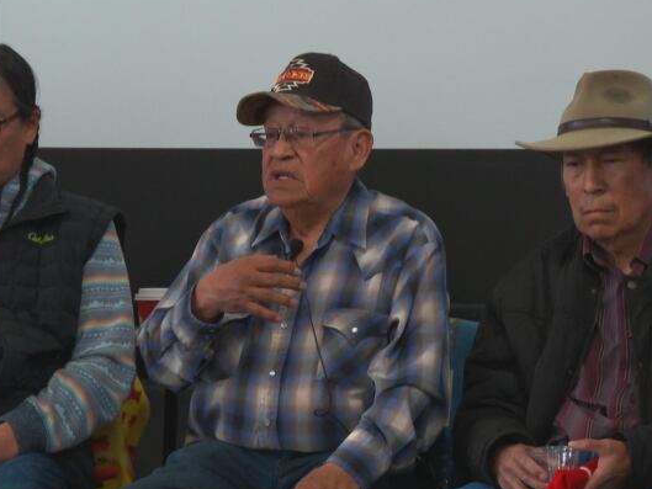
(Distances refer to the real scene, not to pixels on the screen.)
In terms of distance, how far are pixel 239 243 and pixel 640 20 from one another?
161 cm

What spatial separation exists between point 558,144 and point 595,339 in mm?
396

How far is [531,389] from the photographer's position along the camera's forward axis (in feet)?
18.6

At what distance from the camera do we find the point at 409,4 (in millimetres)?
7498

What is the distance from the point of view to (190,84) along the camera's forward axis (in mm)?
7679

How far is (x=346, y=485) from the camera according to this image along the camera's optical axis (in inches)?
212

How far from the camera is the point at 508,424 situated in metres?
5.59

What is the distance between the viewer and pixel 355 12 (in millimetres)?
7520

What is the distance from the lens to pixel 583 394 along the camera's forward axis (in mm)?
5657

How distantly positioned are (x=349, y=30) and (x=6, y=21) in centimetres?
100

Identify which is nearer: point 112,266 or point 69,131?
point 112,266

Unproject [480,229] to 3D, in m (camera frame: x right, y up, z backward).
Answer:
(0.41, 0.04, -7.51)

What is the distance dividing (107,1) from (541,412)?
8.43ft

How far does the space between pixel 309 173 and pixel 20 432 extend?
0.87 metres

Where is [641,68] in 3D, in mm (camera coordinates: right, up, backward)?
(807, 451, -7309)

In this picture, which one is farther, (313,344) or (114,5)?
(114,5)

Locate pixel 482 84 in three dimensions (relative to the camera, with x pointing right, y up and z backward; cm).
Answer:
(41, 42, -744)

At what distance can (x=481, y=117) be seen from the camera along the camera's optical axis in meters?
7.45

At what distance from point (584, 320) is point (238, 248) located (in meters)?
0.90

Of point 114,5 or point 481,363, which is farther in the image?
point 114,5

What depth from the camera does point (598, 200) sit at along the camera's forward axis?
5658 millimetres
